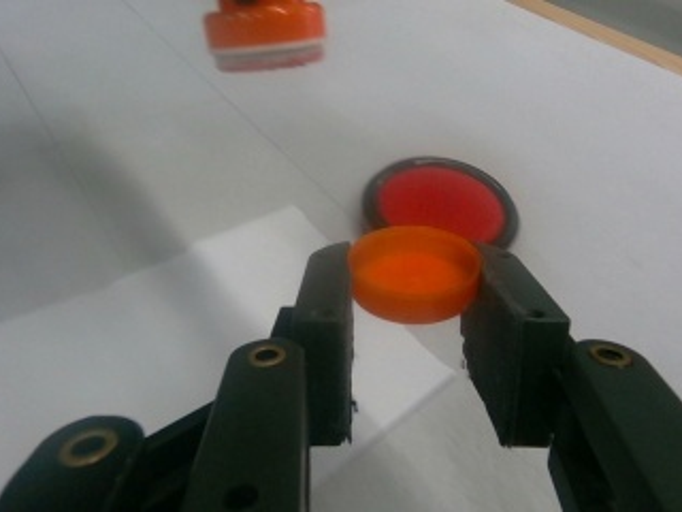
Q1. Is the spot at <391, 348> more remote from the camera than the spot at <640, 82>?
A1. no

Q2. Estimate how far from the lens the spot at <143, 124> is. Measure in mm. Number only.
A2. 252

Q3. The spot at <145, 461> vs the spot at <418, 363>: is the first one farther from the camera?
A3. no

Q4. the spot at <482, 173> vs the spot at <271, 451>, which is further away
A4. spot at <482, 173>

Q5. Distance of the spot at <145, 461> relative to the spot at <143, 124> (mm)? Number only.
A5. 227

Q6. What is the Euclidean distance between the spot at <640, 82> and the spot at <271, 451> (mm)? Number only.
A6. 375

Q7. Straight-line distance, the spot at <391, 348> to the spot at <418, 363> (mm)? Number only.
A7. 11

